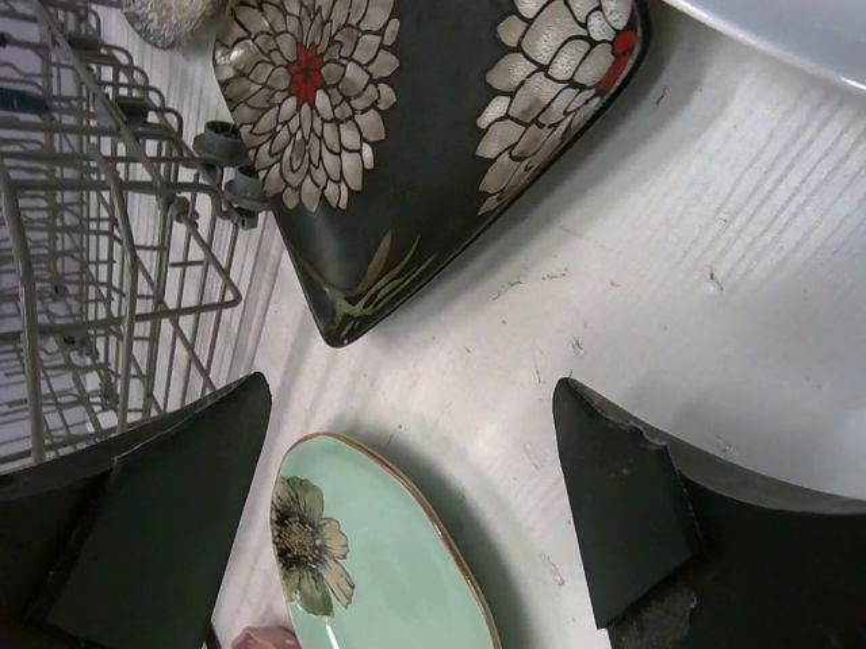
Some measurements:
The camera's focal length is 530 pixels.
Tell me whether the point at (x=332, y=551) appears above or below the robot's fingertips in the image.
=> below
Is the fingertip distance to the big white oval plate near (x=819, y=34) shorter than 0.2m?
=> yes
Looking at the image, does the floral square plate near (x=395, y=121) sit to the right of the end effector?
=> no
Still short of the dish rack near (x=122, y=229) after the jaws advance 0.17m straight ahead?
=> no
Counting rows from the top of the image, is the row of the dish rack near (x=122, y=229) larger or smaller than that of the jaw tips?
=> smaller
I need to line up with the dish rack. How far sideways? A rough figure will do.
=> left: 0.13m
